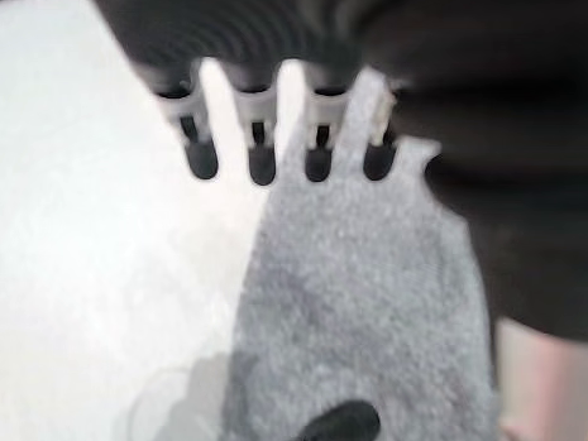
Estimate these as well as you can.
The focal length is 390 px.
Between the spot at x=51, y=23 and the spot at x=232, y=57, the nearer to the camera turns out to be the spot at x=232, y=57.
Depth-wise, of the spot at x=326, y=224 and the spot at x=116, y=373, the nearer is the spot at x=116, y=373.
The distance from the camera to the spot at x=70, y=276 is 62 cm.
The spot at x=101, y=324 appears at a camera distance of 58 cm.
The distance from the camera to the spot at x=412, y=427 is 54 cm.
